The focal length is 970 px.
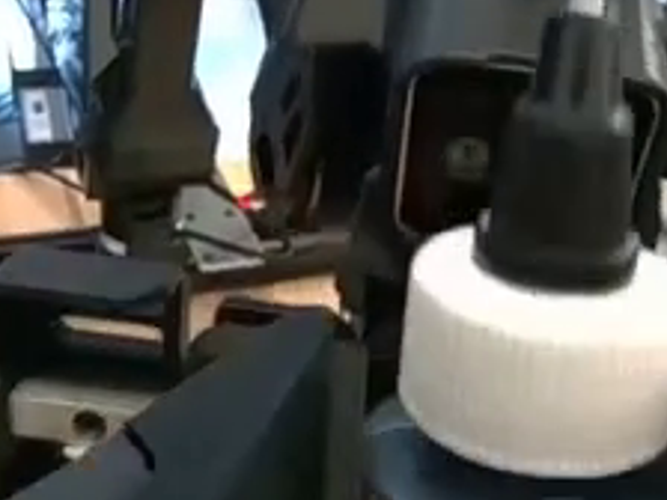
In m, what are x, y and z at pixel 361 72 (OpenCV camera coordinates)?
(0.008, -0.050, 0.271)

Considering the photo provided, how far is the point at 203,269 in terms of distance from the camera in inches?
28.34

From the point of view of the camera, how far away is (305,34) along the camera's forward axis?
0.303 meters

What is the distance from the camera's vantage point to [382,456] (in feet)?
0.303

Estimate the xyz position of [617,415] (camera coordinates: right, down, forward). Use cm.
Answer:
(2.4, 1.4, 8.1)

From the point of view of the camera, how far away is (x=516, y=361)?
80 mm

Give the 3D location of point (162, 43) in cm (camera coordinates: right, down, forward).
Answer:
(-9.7, -12.0, 56.5)

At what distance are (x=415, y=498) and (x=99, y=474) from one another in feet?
0.095

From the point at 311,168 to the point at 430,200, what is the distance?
0.381ft

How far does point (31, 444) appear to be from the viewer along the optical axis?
0.188m

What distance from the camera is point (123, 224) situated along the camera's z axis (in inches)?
27.37

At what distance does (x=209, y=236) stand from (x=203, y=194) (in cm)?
3.4

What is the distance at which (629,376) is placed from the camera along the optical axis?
81 millimetres

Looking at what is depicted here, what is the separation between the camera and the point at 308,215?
0.303 m

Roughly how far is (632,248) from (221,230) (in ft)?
2.157

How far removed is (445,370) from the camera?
3.34 inches

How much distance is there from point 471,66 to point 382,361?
0.185ft
